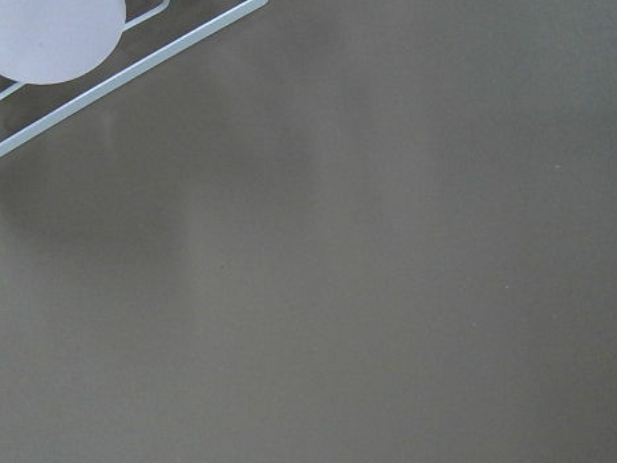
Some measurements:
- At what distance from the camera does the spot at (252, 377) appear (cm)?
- Approx. 35.9 cm.
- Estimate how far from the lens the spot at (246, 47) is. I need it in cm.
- Approx. 37.9 cm.
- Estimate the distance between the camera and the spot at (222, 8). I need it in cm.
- Approx. 37.6 cm.
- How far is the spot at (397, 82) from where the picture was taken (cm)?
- Approx. 38.4 cm.
